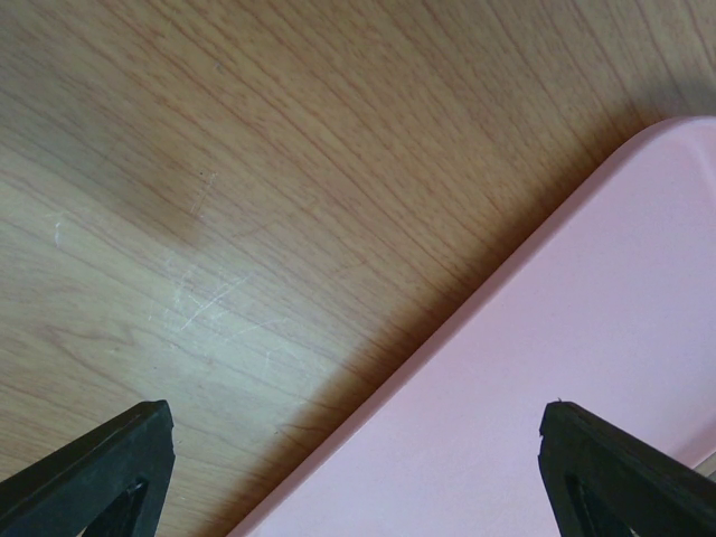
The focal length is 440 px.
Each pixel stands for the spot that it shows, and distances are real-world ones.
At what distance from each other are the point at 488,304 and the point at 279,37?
4.08 inches

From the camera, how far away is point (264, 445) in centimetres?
17.1

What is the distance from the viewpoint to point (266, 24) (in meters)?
0.104

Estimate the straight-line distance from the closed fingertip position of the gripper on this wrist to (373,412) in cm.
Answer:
7.0

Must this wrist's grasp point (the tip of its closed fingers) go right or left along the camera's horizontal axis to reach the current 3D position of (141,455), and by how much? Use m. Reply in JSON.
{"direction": "left", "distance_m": 0.041}

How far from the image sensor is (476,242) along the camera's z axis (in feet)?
0.498

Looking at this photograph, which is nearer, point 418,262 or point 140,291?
point 140,291

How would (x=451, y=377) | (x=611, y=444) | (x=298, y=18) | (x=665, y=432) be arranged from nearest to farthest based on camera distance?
(x=611, y=444) → (x=298, y=18) → (x=451, y=377) → (x=665, y=432)

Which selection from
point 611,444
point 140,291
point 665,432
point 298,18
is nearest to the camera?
point 611,444

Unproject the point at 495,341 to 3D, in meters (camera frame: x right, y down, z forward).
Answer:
(0.056, 0.028, 0.174)

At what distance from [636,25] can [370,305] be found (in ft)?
0.388

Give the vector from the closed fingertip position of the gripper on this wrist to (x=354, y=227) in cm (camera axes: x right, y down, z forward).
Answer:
(-0.1, -4.8, 4.1)

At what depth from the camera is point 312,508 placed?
19.2 cm

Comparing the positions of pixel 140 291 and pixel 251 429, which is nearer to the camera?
pixel 140 291

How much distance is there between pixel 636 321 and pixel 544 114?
11.4 cm

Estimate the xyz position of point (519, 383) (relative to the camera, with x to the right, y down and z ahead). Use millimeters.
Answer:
(73, 49, 191)

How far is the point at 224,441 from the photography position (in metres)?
0.164

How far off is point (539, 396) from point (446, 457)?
51 mm

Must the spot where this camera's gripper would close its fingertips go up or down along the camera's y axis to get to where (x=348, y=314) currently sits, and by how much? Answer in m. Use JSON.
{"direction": "up", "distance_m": 0.019}

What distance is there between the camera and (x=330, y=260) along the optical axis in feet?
0.458

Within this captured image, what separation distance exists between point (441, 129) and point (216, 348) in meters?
0.099

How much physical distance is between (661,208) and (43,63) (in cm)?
20.0

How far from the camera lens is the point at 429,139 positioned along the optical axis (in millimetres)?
129

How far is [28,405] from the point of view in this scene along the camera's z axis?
135 millimetres

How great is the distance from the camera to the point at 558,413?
0.290 ft

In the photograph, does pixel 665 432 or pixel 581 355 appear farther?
pixel 665 432

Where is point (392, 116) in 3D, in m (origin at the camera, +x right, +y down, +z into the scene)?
(0.011, -0.043, 0.123)
